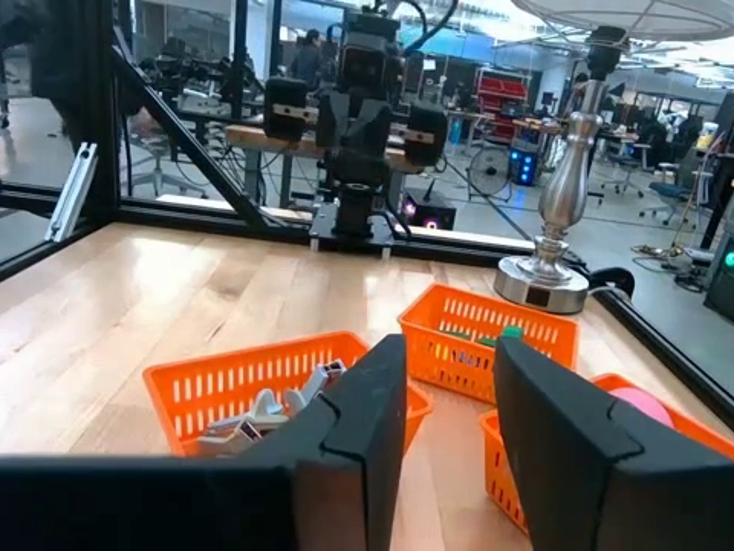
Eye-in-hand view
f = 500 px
> What's farther from the viewpoint: the spot at 609,222 or the spot at 713,297?
a) the spot at 713,297 b) the spot at 609,222
b
> What's farther from the viewpoint: the spot at 540,140 or the spot at 78,117?
a) the spot at 78,117 b) the spot at 540,140
b
> What's farther from the viewpoint: the spot at 220,265 or the spot at 537,71?
a) the spot at 537,71 b) the spot at 220,265
a
> How far is the spot at 482,450 from where the picture was taken?
a) 0.25 metres b) 0.36 metres
b
